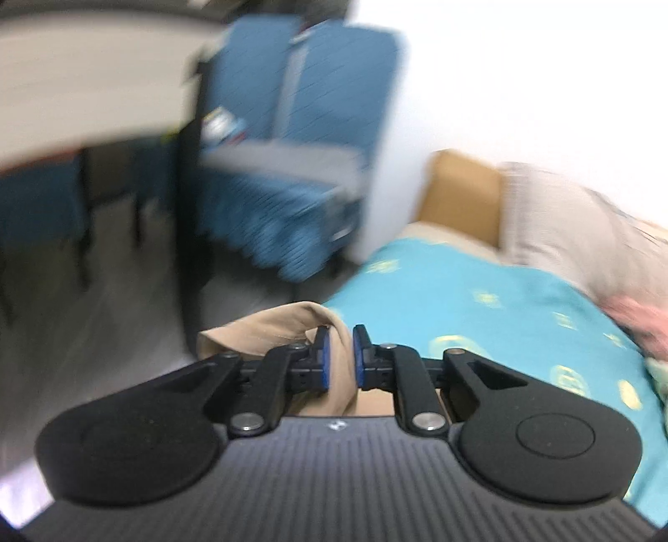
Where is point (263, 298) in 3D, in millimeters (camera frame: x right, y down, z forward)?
(-241, 123, 952)

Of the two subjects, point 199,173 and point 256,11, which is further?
point 256,11

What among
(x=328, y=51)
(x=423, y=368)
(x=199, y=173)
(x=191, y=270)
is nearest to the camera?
(x=423, y=368)

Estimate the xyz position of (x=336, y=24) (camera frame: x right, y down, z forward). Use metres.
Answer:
(-0.013, -0.816, 0.854)

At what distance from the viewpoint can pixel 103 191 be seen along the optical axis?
107.4cm

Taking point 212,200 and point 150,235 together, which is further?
point 150,235

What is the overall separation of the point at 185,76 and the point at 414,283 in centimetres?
46.7

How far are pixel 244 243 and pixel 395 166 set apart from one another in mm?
554

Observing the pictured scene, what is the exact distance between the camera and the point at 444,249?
2.034 ft

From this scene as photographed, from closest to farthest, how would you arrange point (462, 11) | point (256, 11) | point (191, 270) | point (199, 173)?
1. point (199, 173)
2. point (191, 270)
3. point (462, 11)
4. point (256, 11)

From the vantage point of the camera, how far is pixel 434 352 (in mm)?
351

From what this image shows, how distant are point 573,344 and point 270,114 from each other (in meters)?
1.149

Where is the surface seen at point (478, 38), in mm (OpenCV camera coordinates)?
(438, -698, 723)

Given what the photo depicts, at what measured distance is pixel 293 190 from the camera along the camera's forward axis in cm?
70.5

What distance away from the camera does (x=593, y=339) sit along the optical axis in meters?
0.444

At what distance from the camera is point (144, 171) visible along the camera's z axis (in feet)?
2.840

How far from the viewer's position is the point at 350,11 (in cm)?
86.3

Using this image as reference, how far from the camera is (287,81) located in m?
1.002

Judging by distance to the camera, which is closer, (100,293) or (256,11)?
(100,293)

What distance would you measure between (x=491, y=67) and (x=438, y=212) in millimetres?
514

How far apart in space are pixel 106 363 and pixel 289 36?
1.217 metres

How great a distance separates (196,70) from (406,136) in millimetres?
753

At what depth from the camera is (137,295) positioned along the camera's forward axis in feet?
2.678
